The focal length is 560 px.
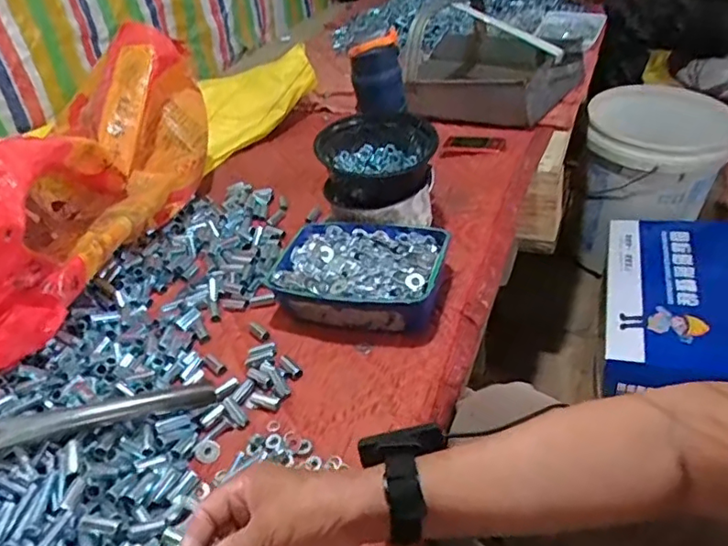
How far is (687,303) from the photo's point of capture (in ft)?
3.084

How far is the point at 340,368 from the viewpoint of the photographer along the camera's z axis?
637mm

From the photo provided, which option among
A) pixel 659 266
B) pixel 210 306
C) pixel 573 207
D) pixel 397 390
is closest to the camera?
pixel 397 390

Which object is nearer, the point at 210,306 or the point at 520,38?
the point at 210,306

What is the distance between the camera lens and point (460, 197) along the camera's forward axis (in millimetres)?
848

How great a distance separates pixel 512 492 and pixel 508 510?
13mm

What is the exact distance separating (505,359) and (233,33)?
46.48 inches

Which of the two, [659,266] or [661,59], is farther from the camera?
[661,59]

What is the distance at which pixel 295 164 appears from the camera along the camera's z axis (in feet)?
3.414

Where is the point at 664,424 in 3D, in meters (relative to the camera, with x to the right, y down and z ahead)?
(0.205, 0.104, 0.386)

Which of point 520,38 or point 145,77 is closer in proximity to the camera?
point 145,77

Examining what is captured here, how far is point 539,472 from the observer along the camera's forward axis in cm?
40.8

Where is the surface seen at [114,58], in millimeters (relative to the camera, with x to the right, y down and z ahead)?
(-395, -340, 892)

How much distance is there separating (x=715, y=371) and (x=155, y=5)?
1.414m

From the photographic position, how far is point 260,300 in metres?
0.735

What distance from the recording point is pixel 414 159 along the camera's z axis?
78.2 cm

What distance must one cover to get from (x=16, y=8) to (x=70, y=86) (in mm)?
161

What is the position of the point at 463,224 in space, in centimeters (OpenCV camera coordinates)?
(14.4, -7.0, 81.7)

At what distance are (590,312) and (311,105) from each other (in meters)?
0.787

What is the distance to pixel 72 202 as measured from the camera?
806 millimetres

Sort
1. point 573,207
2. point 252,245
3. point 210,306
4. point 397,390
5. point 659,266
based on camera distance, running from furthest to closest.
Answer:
point 573,207 > point 659,266 > point 252,245 > point 210,306 > point 397,390

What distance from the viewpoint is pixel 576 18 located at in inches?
57.31

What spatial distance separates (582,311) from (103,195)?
102.6 cm
